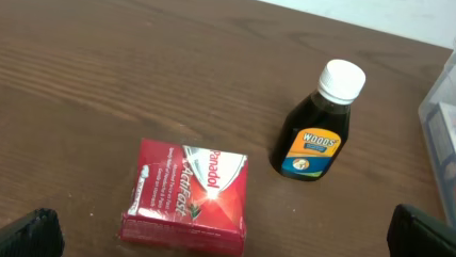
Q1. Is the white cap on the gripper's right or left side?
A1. Looks like right.

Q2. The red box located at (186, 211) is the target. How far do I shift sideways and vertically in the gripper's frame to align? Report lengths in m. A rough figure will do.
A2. It's 0.02 meters to the left and 0.10 meters down in the gripper's frame.

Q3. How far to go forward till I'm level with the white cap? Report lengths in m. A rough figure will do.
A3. Close to 0.16 meters.

